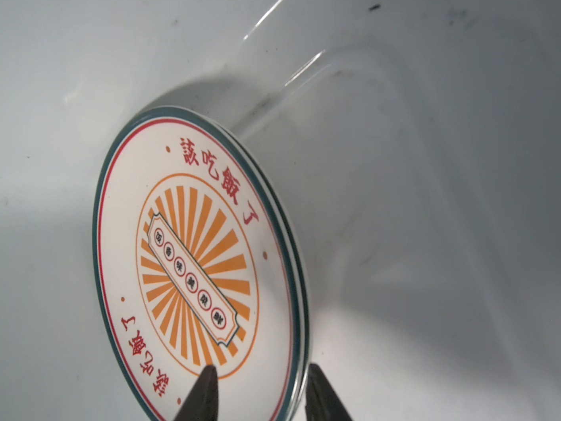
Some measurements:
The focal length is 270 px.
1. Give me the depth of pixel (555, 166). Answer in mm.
around 74mm
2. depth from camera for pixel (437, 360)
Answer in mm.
around 92mm
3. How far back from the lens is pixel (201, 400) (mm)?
around 72mm
